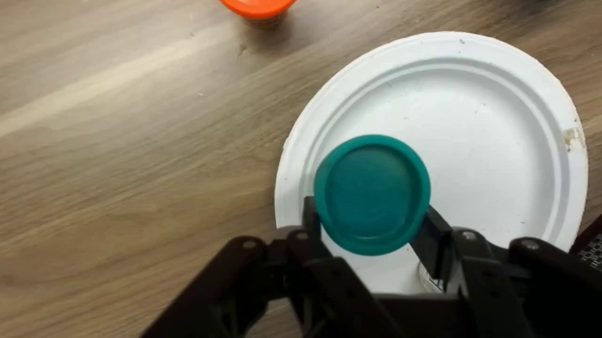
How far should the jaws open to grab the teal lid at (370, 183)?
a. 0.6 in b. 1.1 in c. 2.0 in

c

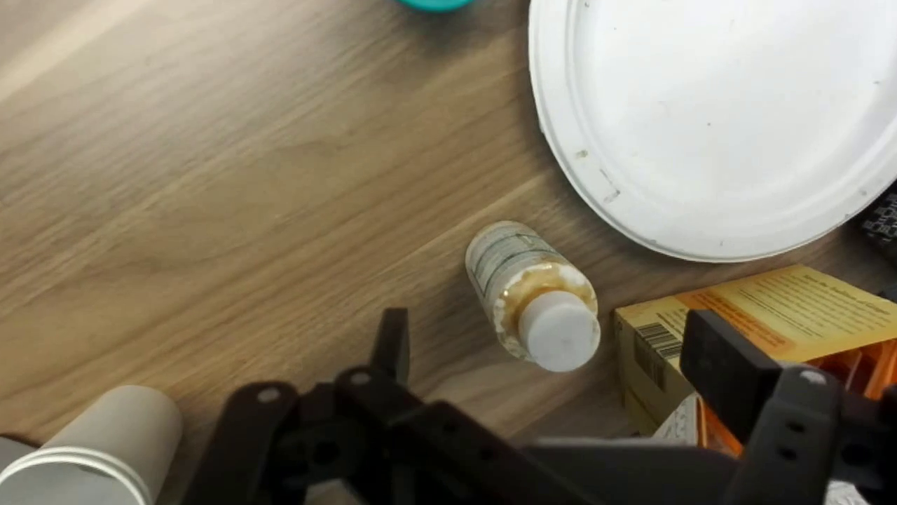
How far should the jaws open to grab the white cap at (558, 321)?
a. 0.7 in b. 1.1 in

b

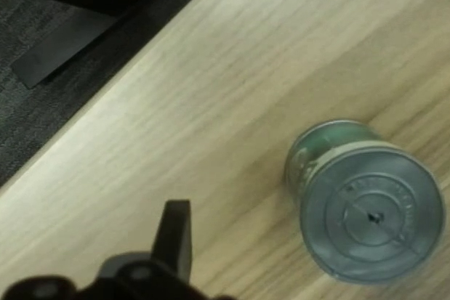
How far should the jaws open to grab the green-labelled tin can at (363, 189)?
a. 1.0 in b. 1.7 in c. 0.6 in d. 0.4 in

b

